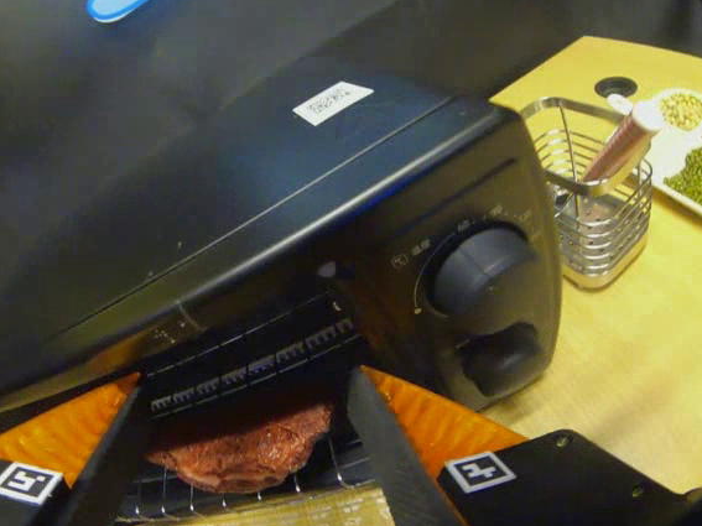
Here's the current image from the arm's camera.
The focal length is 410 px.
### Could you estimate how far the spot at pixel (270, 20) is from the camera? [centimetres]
about 34 cm

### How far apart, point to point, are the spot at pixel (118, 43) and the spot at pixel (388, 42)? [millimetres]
about 301 mm

